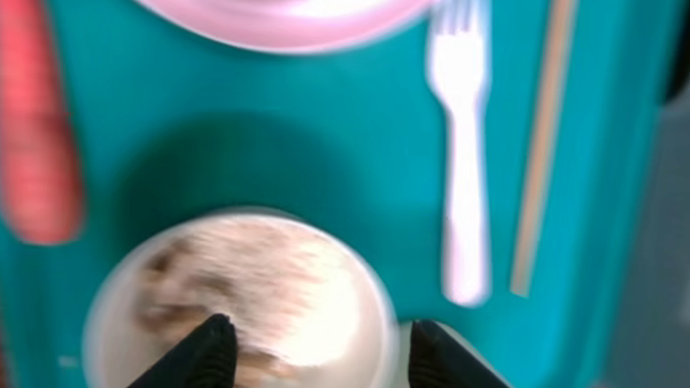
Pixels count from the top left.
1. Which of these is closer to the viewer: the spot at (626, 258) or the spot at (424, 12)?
spot at (424, 12)
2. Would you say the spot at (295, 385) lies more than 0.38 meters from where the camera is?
no
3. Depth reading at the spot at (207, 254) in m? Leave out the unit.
0.195
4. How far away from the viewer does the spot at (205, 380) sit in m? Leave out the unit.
0.071
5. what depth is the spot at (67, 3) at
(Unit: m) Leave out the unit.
0.166
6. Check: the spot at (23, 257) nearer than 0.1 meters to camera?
no
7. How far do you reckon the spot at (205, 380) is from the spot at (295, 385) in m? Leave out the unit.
0.164
